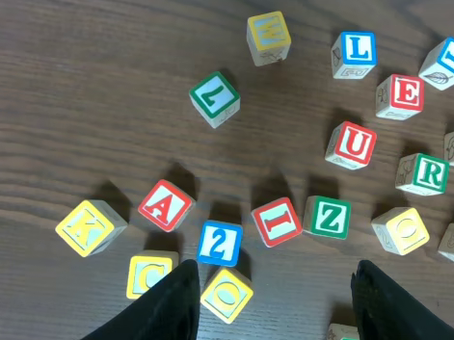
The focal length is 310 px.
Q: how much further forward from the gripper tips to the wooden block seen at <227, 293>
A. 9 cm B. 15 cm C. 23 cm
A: A.
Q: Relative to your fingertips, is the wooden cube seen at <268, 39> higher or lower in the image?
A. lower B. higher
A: B.
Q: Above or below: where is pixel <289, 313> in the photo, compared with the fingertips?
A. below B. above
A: A.
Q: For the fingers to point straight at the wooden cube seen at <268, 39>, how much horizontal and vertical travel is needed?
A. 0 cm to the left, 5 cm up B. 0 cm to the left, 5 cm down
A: A.
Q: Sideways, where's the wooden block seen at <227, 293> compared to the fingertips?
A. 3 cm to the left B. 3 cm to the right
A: A.
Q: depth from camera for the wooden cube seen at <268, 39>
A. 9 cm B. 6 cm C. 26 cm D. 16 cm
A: C.
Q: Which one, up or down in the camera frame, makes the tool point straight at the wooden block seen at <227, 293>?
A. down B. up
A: A.
